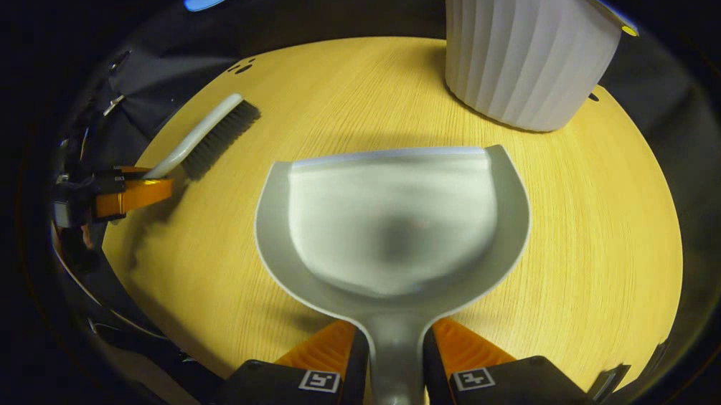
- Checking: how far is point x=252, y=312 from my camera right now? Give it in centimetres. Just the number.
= 16.0
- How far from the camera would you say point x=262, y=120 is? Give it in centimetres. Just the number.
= 29.0
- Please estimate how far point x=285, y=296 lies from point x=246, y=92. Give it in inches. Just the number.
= 16.9
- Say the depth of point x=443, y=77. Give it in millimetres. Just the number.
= 276
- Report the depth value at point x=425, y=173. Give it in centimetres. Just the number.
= 18.1
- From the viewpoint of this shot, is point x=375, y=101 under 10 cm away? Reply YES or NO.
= NO
